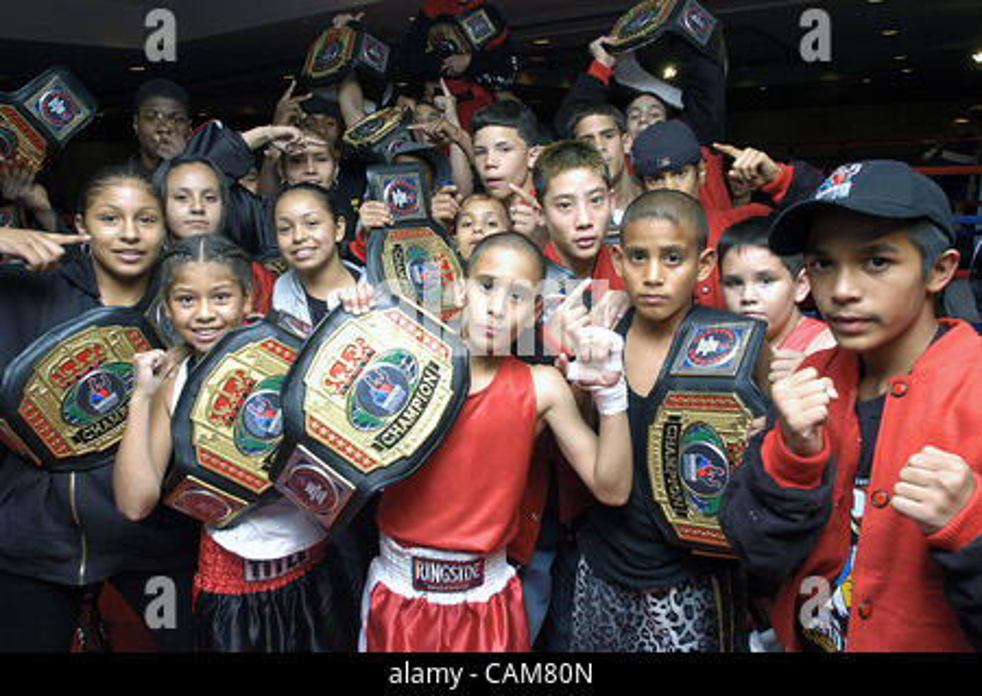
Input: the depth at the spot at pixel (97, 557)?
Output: 1.95 metres
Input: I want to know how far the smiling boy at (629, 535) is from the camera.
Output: 1.82 metres
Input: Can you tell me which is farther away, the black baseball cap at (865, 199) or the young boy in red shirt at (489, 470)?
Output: the young boy in red shirt
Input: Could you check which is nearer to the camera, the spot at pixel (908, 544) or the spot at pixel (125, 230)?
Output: the spot at pixel (908, 544)
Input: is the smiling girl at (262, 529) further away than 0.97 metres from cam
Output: yes
